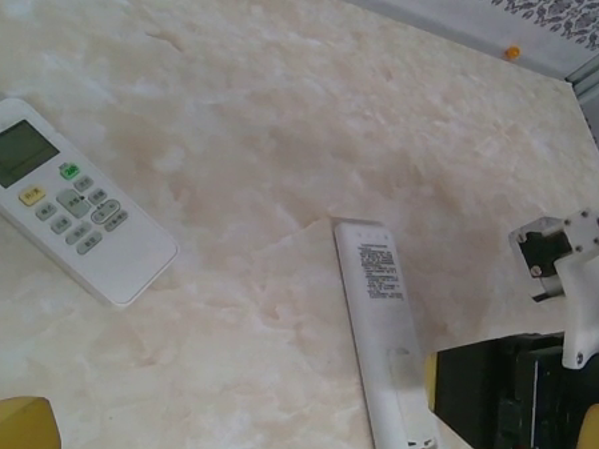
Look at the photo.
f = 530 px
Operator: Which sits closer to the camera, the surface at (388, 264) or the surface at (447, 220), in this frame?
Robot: Closer: the surface at (388, 264)
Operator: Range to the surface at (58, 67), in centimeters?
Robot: The depth is 34.3 centimeters.
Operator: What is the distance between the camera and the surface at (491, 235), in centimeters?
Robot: It's 50.1 centimeters away.
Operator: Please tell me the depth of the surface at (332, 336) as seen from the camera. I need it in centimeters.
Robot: The surface at (332, 336) sits about 36.1 centimeters away.
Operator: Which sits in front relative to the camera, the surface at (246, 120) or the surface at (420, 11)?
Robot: The surface at (246, 120) is in front.
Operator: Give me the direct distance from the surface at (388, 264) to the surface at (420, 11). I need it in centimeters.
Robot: ~38.0 centimeters
